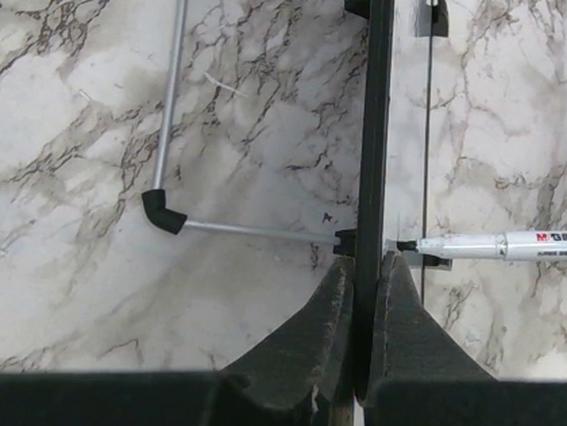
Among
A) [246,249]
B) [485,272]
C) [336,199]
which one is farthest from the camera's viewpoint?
[485,272]

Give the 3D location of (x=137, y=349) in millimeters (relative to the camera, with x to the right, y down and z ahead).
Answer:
(-65, 63, 288)

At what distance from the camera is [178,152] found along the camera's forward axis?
1.029ft

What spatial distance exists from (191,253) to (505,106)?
24.8 centimetres

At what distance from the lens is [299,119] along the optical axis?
0.342 m

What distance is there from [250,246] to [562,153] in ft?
0.843

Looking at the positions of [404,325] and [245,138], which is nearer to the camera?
[404,325]

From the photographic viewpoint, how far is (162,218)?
301 millimetres

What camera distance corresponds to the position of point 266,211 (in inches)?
12.75

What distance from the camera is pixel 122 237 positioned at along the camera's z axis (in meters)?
0.296

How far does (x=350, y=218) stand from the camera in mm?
342

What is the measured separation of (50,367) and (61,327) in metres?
0.017

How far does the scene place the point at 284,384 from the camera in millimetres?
74

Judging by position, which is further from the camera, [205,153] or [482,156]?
[482,156]

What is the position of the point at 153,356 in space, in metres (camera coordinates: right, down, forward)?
(-0.059, 0.066, 0.290)

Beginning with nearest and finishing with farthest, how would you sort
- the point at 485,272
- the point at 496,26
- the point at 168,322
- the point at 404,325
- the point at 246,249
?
1. the point at 404,325
2. the point at 168,322
3. the point at 246,249
4. the point at 485,272
5. the point at 496,26

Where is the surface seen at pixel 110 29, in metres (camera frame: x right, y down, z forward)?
(-0.085, -0.093, 0.314)

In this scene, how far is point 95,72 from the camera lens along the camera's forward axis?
12.08 inches

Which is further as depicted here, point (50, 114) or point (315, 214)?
point (315, 214)

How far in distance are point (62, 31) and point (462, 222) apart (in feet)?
0.817

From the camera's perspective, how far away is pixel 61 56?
30.3cm

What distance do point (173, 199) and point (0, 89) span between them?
8.9 cm

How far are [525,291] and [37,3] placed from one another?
1.076 feet
